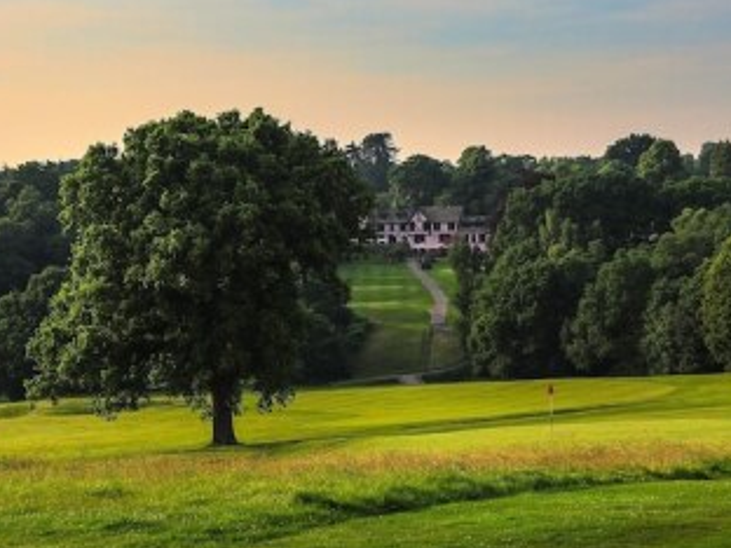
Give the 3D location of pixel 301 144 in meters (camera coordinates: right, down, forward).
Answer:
(-2.74, -5.53, 57.44)

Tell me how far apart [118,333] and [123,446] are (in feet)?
20.5

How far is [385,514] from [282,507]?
86.6 inches

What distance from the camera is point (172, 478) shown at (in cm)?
3590

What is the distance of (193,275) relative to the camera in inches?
2067

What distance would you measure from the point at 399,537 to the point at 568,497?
577 cm

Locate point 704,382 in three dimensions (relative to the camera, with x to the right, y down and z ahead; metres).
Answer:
(19.38, 6.23, 77.46)

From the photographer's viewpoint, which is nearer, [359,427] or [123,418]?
[359,427]

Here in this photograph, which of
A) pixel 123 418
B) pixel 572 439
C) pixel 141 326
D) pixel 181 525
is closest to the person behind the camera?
pixel 181 525

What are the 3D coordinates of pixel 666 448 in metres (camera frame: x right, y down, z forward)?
(8.56, 4.96, 38.52)

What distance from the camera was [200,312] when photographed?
53570 mm

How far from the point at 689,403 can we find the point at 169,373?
26.8 meters

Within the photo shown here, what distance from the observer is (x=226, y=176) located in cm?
5359

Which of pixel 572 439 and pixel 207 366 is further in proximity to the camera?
pixel 207 366

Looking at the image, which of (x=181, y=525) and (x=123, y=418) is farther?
(x=123, y=418)

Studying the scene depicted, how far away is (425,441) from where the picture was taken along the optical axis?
46227mm

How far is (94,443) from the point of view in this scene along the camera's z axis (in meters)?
59.1

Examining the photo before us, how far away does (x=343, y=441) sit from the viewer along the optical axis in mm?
50220

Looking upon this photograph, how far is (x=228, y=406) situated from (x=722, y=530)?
33041mm

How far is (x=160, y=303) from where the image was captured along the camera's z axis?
52.9 m

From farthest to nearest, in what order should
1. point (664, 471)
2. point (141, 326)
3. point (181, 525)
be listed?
1. point (141, 326)
2. point (664, 471)
3. point (181, 525)

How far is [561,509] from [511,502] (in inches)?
70.2

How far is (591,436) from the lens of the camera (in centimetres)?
4452
